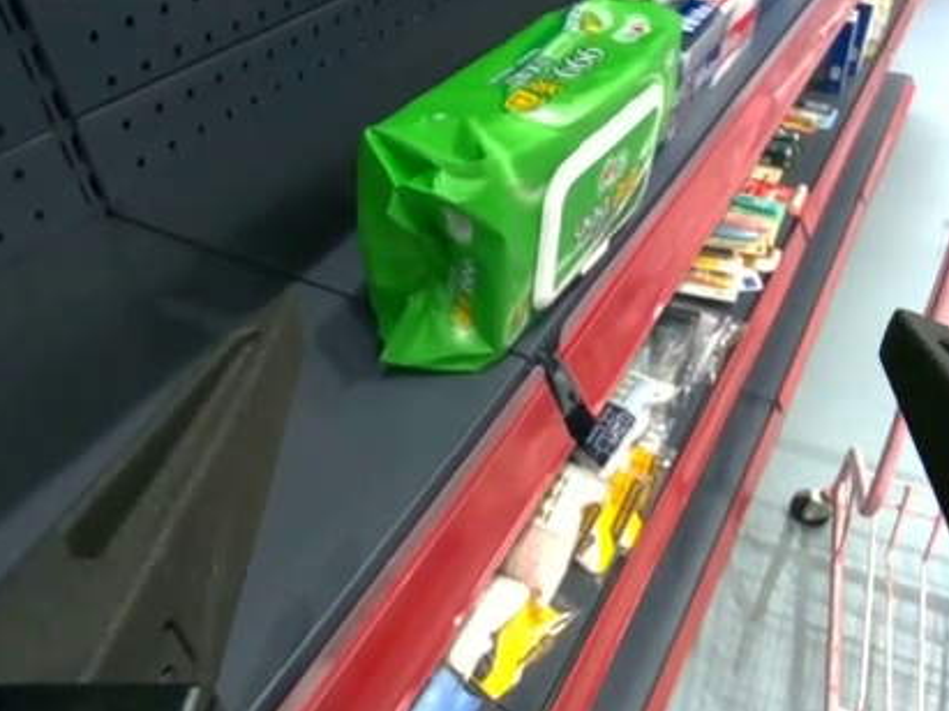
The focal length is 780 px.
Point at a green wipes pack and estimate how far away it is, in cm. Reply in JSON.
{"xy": [504, 169], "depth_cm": 27.7}
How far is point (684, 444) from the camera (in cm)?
84.6
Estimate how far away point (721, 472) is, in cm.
128.8
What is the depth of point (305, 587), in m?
0.266
